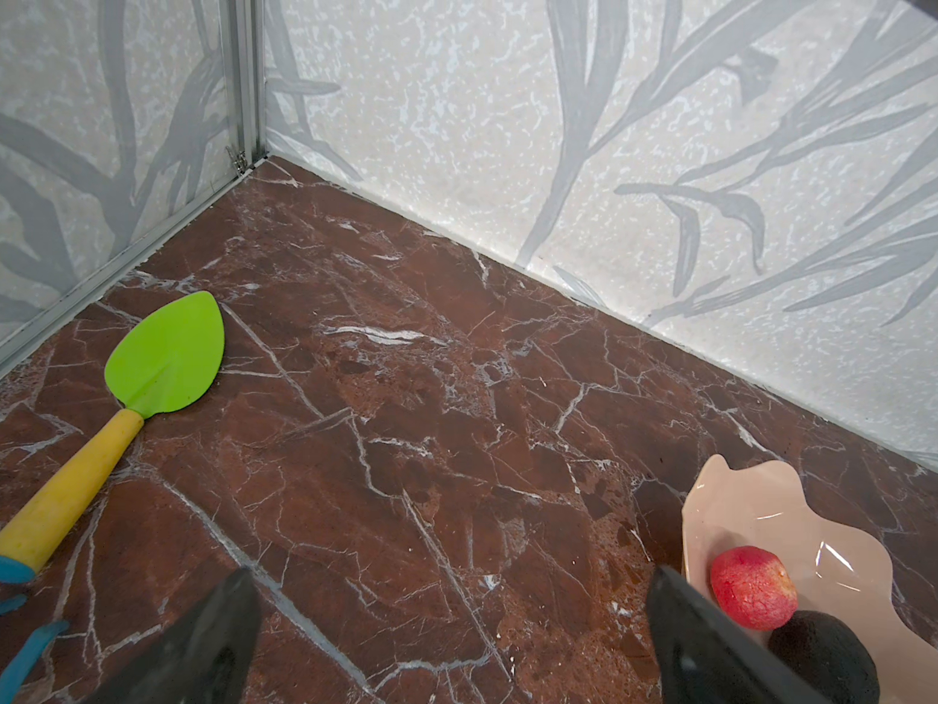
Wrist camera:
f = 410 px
<question>If a hook dragged the blackish avocado horizontally until it lined up with the picture's centre, would it move left or right?</question>
<answer>left</answer>
<question>Does dragging the bowl at x=745, y=506 rightward take it away from the middle of the image?</question>
<answer>yes</answer>
<question>From the camera's view, which way should the gripper move to get away from the blackish avocado: right or left?</question>
<answer>left</answer>
